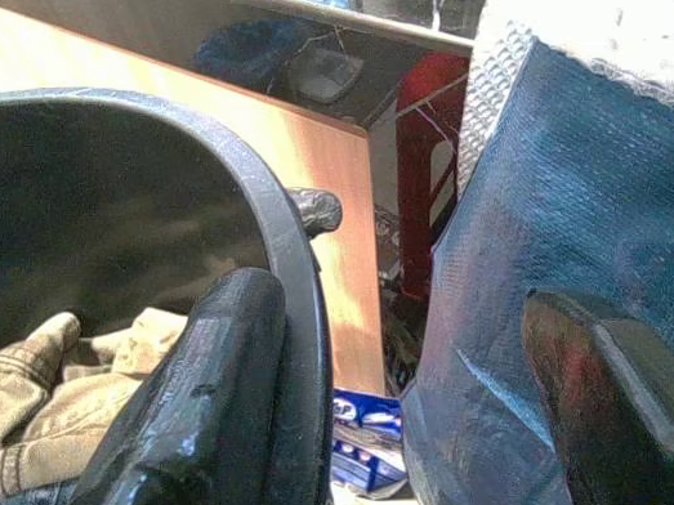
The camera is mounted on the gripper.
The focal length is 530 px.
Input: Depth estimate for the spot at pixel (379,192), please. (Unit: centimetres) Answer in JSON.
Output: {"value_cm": 50.0}
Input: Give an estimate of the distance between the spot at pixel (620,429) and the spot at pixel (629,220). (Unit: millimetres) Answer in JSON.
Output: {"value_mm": 164}
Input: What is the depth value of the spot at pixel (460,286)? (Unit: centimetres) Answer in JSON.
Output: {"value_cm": 34.9}
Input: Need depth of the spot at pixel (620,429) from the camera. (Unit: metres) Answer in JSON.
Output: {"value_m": 0.066}
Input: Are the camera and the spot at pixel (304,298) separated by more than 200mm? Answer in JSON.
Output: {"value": false}
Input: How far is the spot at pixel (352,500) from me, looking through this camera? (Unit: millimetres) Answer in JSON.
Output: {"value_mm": 837}
